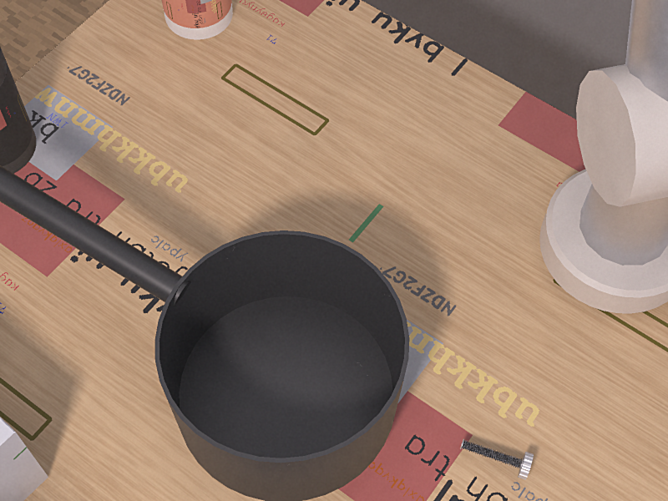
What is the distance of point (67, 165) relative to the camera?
34.59 inches

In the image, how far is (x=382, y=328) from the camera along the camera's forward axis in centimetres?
76.9

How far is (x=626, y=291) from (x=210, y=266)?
0.313m

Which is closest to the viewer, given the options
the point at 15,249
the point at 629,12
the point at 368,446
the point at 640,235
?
the point at 368,446

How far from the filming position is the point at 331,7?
0.970 metres

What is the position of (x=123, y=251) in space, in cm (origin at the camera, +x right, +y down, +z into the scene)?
(-14.5, 0.1, 72.0)

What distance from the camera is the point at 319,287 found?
795 mm

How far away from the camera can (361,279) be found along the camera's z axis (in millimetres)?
750

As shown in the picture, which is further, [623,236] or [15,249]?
[15,249]

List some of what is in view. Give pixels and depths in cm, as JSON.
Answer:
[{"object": "pot", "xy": [262, 350], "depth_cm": 79.2}]

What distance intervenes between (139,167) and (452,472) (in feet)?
1.188

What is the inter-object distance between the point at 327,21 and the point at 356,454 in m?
0.439

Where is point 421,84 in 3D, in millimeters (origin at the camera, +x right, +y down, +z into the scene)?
(77, -147, 926)

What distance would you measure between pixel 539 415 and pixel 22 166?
46.8 centimetres

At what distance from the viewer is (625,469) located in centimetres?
75.3

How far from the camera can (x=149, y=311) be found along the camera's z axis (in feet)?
2.663

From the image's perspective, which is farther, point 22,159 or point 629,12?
point 629,12

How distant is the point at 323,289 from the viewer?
31.31 inches
